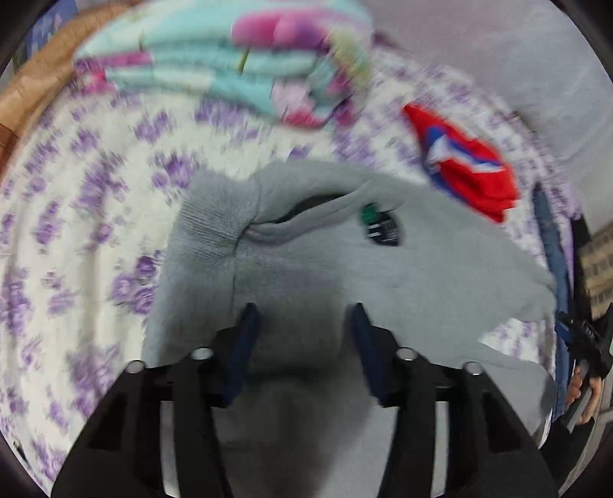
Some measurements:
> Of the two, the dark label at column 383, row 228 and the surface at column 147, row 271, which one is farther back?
The dark label at column 383, row 228.
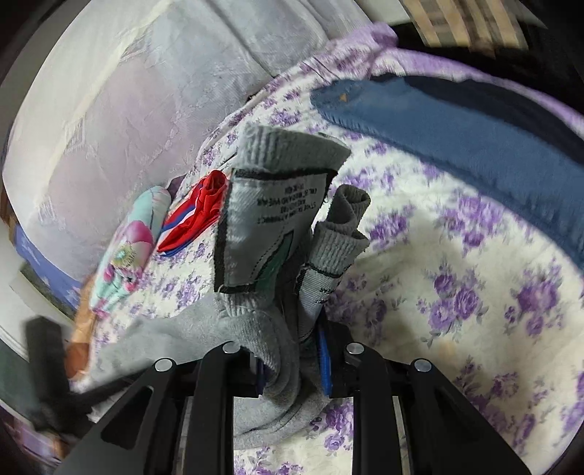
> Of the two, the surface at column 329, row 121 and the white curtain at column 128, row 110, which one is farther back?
The white curtain at column 128, row 110.
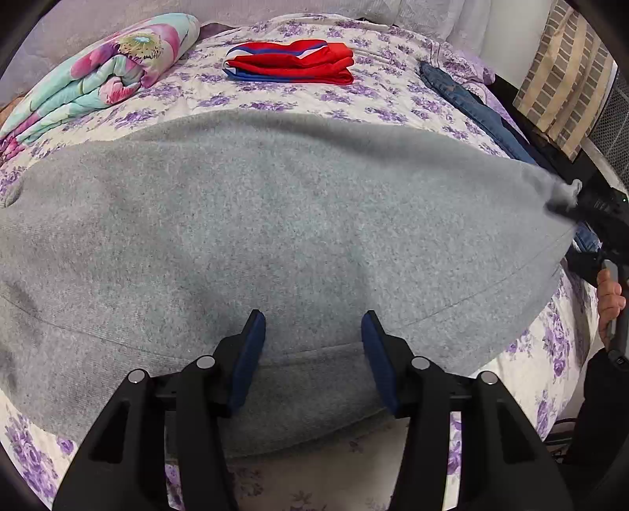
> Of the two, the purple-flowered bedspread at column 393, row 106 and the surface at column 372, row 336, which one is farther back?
The purple-flowered bedspread at column 393, row 106.
